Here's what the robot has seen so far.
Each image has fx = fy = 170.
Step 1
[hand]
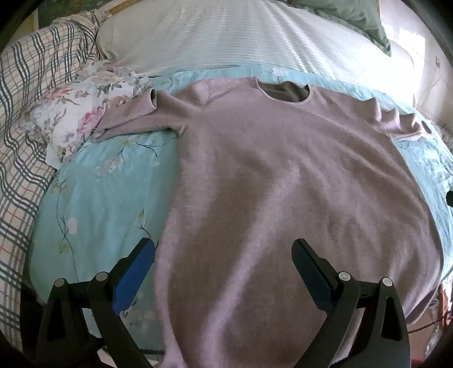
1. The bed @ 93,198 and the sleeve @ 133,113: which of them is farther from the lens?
the sleeve
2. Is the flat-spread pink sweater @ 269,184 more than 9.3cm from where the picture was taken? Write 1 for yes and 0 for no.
1
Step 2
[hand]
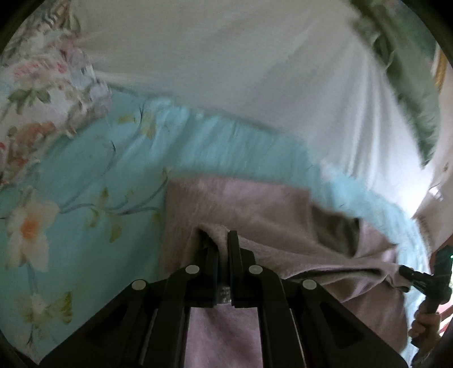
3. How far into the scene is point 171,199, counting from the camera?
approx. 17.2cm
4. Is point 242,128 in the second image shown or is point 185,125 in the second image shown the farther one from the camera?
point 242,128 in the second image shown
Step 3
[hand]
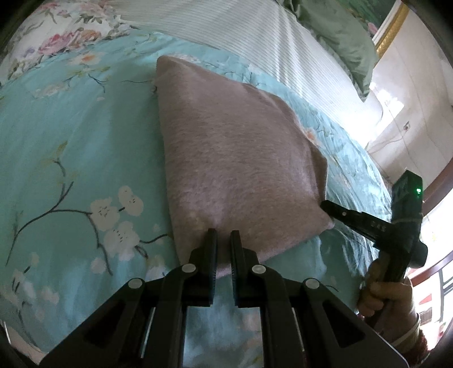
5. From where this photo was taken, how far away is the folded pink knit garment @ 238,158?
approx. 15.6cm
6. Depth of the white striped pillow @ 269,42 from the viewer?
approx. 41.7cm
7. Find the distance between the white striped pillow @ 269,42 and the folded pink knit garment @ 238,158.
approx. 55.5cm
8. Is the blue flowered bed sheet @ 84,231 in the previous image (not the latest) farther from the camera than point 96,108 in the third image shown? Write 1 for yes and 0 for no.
0
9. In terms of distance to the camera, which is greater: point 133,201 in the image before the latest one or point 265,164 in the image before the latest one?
point 265,164 in the image before the latest one
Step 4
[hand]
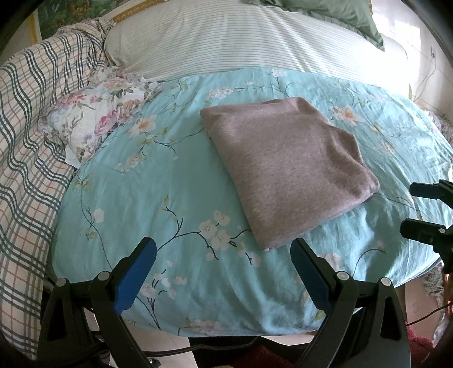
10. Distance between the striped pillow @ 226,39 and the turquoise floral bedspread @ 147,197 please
approx. 58.0cm
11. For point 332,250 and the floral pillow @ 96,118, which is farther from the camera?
the floral pillow @ 96,118
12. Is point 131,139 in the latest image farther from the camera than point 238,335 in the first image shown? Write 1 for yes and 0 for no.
1
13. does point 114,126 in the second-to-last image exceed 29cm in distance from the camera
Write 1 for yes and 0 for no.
0
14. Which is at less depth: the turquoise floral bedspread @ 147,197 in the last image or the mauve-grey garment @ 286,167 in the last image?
the mauve-grey garment
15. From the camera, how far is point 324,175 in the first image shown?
approx. 23.0cm
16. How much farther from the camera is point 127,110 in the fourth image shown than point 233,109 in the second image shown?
19.6cm
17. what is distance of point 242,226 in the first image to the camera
approx. 19.3cm
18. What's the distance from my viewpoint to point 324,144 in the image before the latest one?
approx. 42.9cm
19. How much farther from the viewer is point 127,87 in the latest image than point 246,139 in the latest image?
approx. 21.1cm
